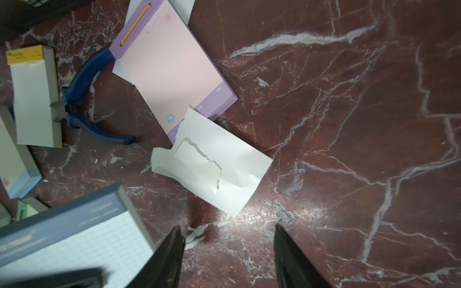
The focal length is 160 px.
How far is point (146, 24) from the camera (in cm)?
18.7
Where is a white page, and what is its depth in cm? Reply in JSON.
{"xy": [244, 164], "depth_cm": 18.2}
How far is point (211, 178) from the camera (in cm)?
19.0
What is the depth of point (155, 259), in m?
0.07
